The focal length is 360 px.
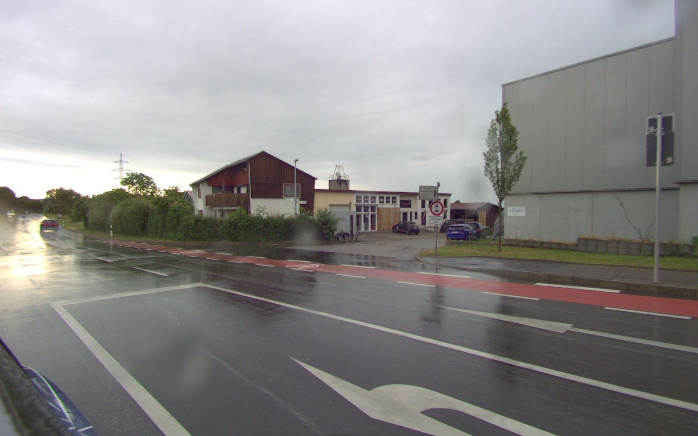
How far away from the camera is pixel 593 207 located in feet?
69.1

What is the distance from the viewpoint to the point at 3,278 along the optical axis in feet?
32.2

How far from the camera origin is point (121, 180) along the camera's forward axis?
79.3 m

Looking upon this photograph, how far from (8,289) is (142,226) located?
27.4 meters

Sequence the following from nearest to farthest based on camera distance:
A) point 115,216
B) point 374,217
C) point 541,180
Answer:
point 541,180 → point 115,216 → point 374,217

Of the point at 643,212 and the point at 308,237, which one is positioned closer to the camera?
the point at 643,212

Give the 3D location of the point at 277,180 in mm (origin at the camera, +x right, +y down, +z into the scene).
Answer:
(-6896, -3684, 37718)

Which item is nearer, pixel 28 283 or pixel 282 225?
pixel 28 283

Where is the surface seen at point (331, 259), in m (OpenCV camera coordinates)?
(-0.97, 3.23, 28.11)

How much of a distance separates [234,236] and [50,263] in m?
13.2

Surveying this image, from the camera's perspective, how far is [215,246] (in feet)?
85.8

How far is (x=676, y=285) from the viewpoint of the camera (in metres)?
6.57

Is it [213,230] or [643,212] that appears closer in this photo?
[643,212]

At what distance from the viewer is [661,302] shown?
270 inches

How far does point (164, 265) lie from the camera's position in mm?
29885

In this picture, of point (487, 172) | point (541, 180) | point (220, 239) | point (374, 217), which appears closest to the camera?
point (487, 172)

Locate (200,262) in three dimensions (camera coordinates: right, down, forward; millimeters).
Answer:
(-10455, 3233, 26597)

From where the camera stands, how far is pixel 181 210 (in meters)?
28.4

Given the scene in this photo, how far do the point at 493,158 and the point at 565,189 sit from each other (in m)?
8.23

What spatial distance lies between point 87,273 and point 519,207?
2394 cm

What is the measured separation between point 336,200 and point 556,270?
33.8m

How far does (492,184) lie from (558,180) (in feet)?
27.6

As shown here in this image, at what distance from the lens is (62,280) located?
30.8ft
